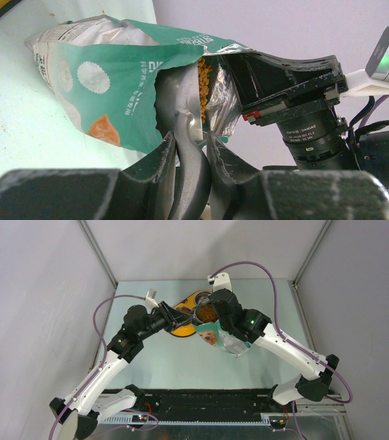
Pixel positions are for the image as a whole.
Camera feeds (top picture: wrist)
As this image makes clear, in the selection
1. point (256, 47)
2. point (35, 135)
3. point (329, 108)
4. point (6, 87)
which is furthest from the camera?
point (256, 47)

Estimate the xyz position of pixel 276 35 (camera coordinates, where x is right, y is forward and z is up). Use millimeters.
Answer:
(292, 712, 270)

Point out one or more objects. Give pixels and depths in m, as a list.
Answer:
- bag (115, 78): 0.222 m
- scoop handle (188, 165): 0.109 m

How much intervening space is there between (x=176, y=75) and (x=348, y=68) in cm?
73.2

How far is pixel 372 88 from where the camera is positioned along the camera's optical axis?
16.9 centimetres

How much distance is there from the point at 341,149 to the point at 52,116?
1.532 ft

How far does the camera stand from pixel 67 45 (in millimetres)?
253

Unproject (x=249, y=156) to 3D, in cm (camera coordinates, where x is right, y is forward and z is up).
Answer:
(22.5, 82.6, -19.4)

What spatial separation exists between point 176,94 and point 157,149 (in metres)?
0.064

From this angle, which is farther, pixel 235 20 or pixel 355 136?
pixel 235 20

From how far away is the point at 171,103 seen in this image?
0.522ft

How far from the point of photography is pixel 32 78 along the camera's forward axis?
0.356m

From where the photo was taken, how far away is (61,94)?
279 mm

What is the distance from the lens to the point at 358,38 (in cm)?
63.2

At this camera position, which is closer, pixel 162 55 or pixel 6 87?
pixel 162 55

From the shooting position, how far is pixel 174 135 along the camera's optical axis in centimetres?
13.2

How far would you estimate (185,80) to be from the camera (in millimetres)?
159

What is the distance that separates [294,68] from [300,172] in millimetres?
186
